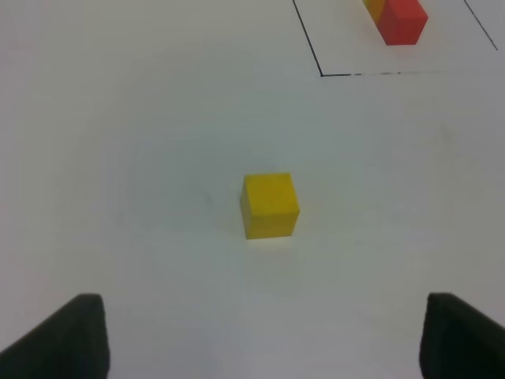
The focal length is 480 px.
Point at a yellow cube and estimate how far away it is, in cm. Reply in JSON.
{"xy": [269, 203], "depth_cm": 37.6}
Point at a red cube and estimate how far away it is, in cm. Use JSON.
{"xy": [400, 25], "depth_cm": 57.7}
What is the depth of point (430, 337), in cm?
11.8
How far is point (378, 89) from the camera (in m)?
0.538
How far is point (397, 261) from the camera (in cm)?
40.1
